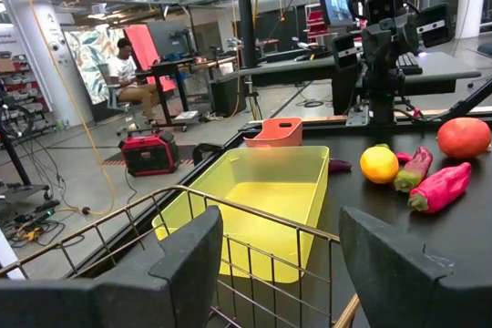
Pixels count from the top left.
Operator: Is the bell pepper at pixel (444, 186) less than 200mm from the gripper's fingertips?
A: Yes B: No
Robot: B
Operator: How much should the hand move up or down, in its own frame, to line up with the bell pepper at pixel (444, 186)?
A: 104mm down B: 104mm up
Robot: A
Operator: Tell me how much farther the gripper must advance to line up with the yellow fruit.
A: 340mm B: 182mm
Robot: A
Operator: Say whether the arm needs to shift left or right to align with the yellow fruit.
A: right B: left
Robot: A
